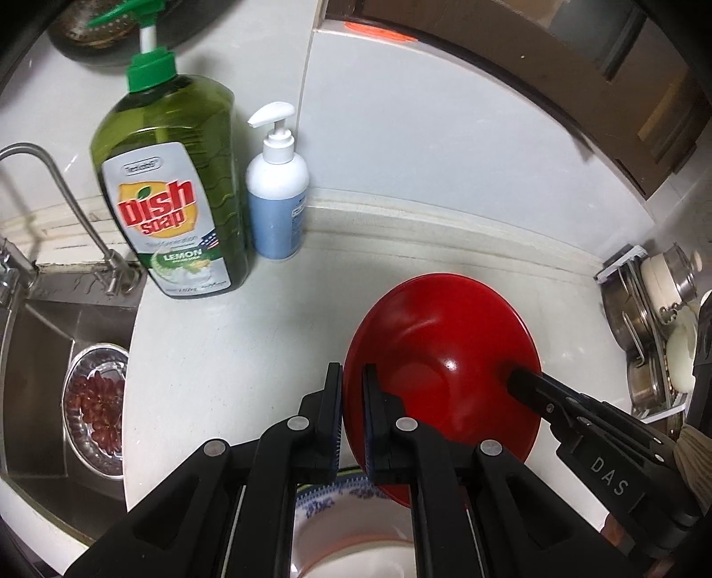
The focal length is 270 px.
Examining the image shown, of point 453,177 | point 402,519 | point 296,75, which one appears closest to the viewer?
point 296,75

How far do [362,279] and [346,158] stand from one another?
5.61 inches

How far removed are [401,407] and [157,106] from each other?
0.20m

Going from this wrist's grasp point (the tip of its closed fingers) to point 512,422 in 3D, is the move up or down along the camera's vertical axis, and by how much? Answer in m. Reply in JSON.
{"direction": "down", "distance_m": 0.035}

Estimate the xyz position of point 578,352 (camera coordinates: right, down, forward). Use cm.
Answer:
(40.8, 9.0, 36.5)

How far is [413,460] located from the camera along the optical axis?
6.5cm

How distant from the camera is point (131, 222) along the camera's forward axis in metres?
0.14

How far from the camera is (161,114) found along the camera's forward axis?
0.10 m

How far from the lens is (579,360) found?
0.36 m

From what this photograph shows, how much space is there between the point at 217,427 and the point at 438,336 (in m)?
0.21

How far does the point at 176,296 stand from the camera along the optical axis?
0.25 meters

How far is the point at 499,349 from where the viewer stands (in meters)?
0.15

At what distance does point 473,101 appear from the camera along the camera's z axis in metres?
0.19

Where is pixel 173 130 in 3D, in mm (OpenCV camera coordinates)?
(-100, -96, 105)

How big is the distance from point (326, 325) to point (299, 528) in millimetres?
209

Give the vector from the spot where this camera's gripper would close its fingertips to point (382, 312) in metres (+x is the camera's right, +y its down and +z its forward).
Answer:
(0.015, -0.030, 0.002)

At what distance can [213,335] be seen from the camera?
0.26 m

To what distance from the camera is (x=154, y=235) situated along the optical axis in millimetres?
163

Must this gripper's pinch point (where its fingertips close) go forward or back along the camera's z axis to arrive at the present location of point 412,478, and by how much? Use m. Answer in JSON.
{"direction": "back", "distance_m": 0.069}

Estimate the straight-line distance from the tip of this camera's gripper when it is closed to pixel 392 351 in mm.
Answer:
36

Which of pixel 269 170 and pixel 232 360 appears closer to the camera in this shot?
pixel 269 170

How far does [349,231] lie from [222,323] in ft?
0.64

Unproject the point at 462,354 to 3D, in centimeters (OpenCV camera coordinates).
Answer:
(7.1, 3.3, 16.5)

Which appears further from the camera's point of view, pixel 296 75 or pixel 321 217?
pixel 321 217

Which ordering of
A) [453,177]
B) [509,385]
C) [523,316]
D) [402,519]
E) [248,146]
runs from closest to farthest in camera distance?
[509,385] → [402,519] → [248,146] → [453,177] → [523,316]

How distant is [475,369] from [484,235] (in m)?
0.28

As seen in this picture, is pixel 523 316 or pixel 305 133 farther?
pixel 523 316
